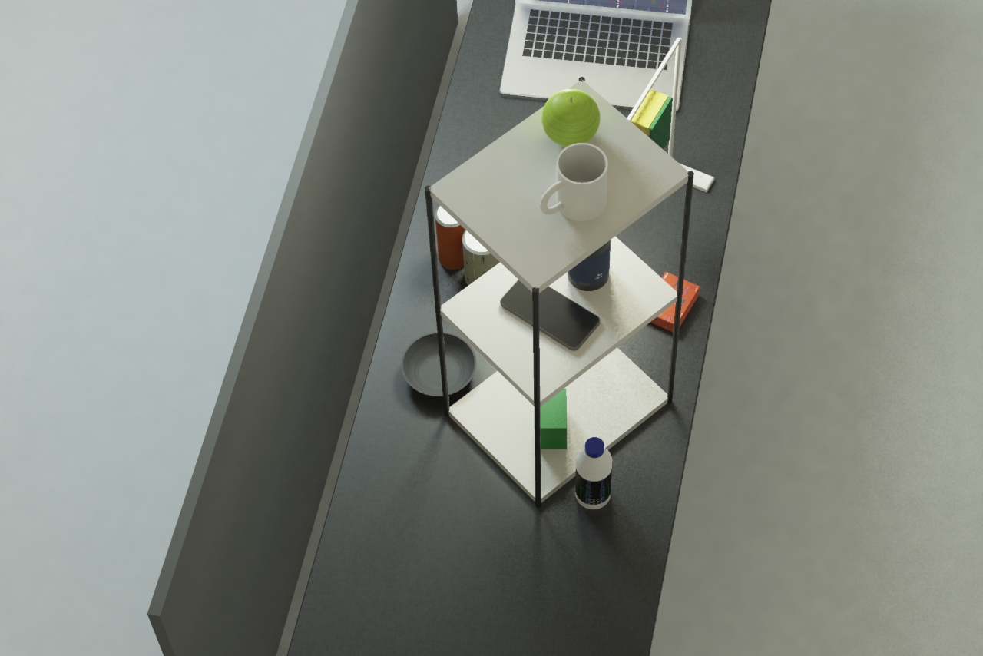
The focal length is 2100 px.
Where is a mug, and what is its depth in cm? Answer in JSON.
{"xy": [578, 183], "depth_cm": 279.7}
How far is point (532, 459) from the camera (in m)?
3.370
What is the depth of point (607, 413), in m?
3.412
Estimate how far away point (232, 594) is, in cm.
355.9
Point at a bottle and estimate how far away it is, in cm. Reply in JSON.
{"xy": [594, 475], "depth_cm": 324.2}
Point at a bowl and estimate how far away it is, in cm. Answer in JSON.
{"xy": [428, 369], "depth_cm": 347.9}
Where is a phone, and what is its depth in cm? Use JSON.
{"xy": [553, 314], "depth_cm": 314.3}
